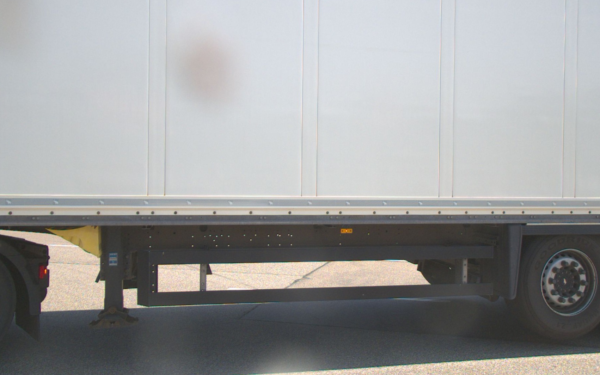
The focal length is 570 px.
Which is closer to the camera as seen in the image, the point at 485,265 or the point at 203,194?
the point at 203,194

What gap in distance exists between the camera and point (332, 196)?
5000 mm

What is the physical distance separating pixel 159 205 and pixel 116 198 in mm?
326

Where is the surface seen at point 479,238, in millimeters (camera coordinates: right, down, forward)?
(1681, 452, 5311)

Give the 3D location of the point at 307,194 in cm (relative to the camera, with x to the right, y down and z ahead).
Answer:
(6, 6, 498)

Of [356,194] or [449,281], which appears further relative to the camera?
[449,281]

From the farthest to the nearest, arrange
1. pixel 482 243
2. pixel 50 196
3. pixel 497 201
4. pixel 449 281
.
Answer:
pixel 449 281 > pixel 482 243 > pixel 497 201 > pixel 50 196

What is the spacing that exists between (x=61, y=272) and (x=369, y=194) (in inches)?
106

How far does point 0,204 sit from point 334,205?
8.31 ft

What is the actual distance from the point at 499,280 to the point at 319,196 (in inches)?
70.6

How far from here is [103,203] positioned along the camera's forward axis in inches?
171

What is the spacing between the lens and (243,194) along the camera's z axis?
4840mm

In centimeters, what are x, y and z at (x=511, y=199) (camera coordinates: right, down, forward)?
(188, 10, 505)

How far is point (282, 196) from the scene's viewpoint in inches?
194

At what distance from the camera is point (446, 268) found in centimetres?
689

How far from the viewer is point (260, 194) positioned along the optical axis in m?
4.88

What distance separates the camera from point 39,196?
179 inches

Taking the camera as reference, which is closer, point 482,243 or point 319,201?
point 319,201

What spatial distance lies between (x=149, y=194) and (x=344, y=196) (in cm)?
167

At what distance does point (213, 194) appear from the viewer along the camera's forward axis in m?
4.81

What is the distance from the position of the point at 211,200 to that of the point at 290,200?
0.64 m

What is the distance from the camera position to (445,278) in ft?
23.9

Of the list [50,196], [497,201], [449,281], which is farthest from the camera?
[449,281]
